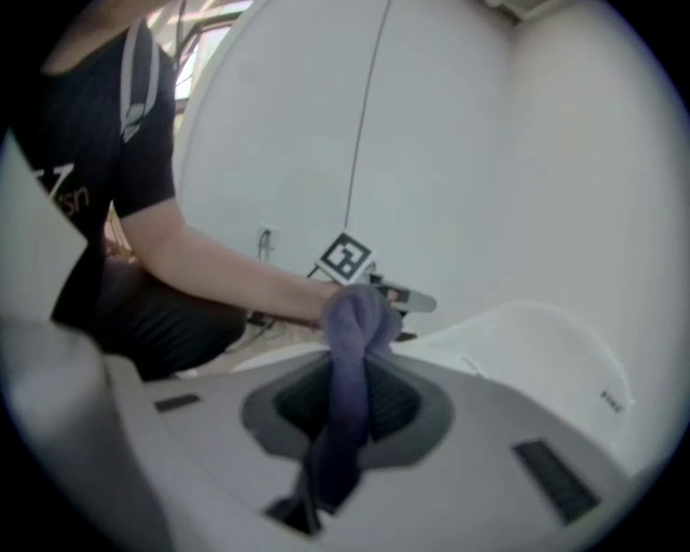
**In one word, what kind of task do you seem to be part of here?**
Cloth-handling

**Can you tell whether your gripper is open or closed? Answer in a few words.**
Not clear from this view

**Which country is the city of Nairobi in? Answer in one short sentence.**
Nairobi is in Kenya.

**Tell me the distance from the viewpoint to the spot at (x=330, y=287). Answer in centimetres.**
approx. 22.0 cm

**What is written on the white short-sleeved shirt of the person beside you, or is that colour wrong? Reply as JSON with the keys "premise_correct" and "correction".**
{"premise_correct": false, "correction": "The person's short-sleeved shirt is black, not white, and its lettering is only partly visible."}

